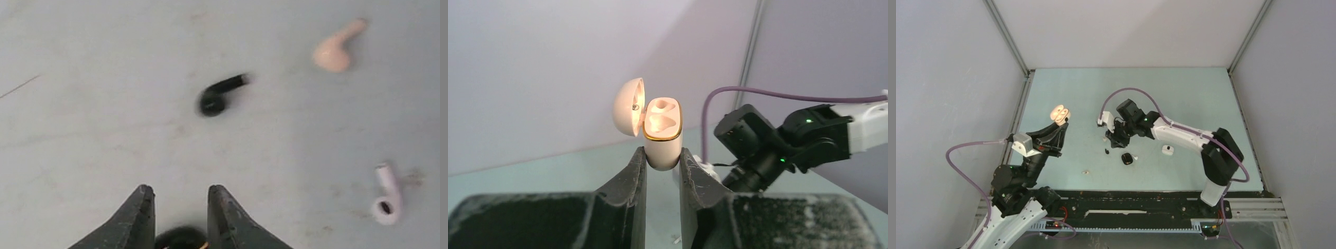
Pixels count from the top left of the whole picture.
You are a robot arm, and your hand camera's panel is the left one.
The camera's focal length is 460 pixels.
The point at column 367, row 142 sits 25 cm from the camera.
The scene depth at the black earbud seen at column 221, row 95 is 25 cm.
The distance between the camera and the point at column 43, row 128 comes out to 25 cm.
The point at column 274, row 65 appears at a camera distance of 25 cm.
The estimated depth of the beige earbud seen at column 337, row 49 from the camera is 24 cm.
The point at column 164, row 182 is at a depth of 25 cm.
